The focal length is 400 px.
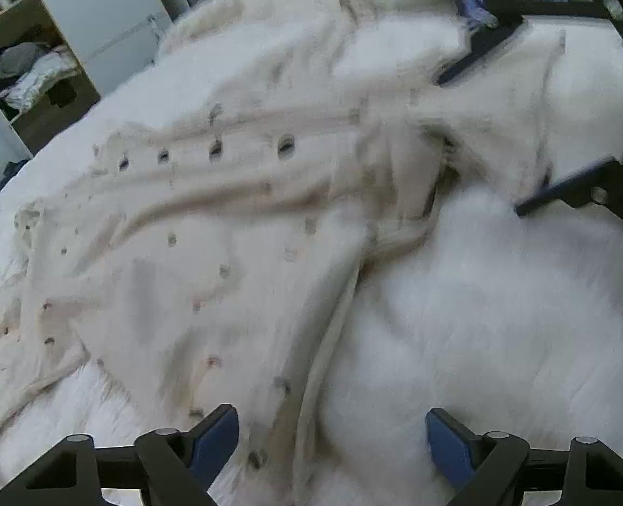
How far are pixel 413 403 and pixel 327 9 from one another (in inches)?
33.77

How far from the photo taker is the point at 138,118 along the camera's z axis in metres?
0.608

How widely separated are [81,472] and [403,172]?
0.215 metres

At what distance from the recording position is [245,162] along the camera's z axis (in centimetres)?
30.7

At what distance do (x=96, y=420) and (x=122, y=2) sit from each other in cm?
224.0

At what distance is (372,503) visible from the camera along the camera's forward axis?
0.407 feet

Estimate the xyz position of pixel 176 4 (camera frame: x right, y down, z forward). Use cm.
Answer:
(-74.6, -140.8, 185.0)

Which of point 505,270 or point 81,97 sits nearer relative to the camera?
point 505,270

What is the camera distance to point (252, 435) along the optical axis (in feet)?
0.460

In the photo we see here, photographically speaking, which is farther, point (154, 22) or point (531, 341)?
point (154, 22)

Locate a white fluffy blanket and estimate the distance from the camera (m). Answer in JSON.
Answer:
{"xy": [507, 282], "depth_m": 0.175}

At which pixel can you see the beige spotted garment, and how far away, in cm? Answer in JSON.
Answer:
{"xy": [215, 237], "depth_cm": 25.1}

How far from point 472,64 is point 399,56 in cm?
28.6

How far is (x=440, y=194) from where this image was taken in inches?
9.08

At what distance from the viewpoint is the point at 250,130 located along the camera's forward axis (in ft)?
1.166

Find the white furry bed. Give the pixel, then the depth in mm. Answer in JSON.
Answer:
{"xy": [533, 323], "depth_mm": 155}

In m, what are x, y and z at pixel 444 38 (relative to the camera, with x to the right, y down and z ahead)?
(0.170, -0.294, 0.466)

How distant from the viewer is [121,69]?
1791 millimetres

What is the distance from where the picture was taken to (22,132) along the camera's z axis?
1604mm

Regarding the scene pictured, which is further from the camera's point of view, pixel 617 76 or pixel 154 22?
pixel 154 22
